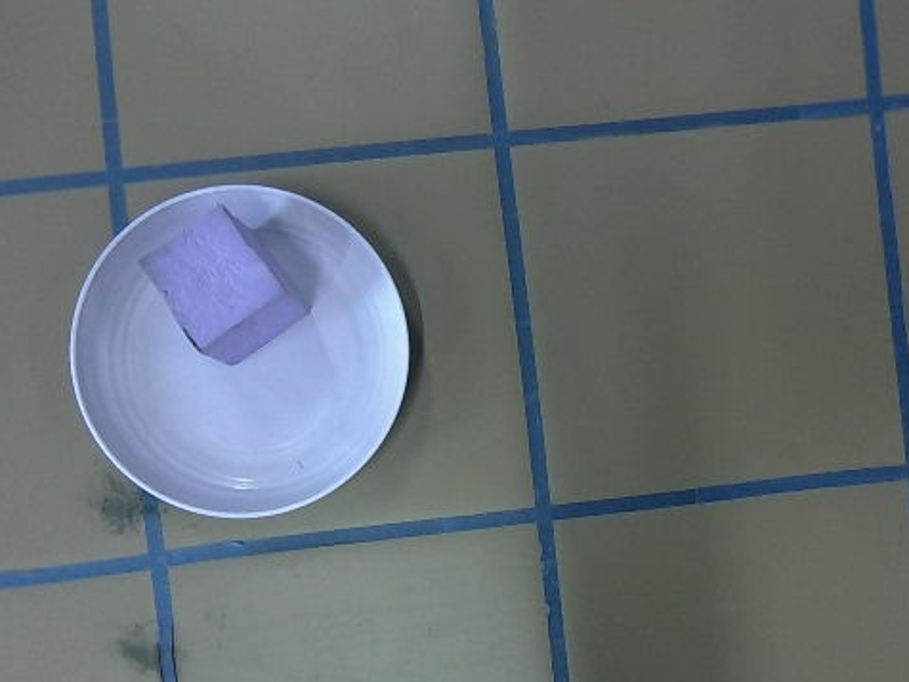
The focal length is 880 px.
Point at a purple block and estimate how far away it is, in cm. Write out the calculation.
Position in the image: (228, 295)
Opposite edges: (185, 233), (263, 344)
Apparent size = sqrt((263 - 185)**2 + (344 - 233)**2) = 136 px
True size ~ 7.6 cm
Distance from the camera = focal length * true size / apparent size = 880 * 7.6 / 136 = 49.2 cm
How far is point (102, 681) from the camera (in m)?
0.55
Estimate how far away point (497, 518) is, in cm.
55.9
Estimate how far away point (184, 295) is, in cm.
48.6
